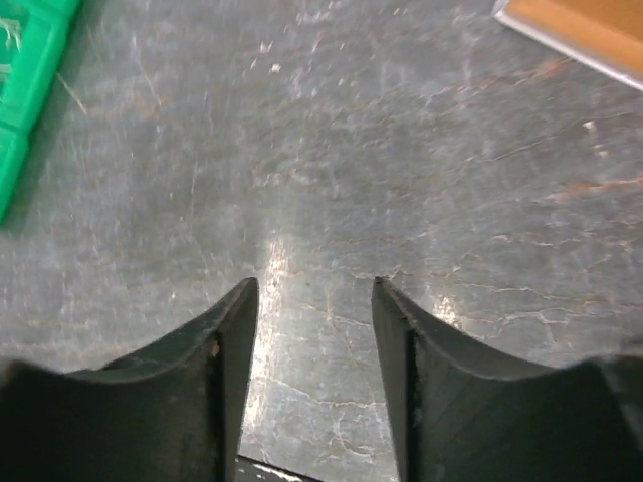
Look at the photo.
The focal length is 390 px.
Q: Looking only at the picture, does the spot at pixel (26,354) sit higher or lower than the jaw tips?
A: lower
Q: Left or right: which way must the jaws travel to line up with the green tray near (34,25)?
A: left
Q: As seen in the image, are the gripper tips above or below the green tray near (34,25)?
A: below
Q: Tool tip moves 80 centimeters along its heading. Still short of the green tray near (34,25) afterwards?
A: nope
